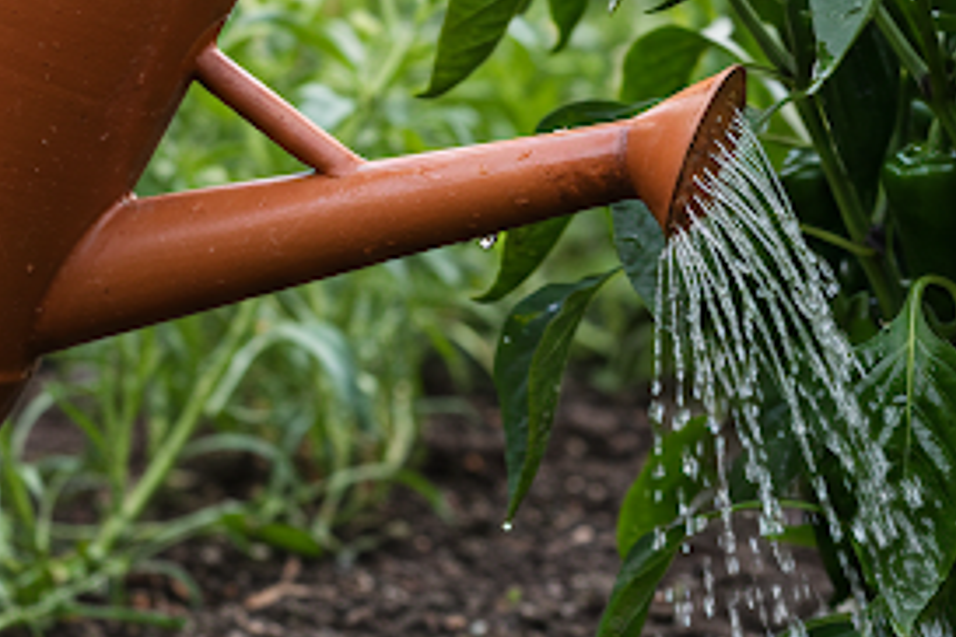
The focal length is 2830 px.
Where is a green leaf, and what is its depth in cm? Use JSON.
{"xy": [922, 460], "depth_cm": 96.2}
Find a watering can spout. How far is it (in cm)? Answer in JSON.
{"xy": [372, 208], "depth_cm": 93.5}
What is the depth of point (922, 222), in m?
0.987
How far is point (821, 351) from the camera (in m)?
1.011
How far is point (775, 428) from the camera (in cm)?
101.6
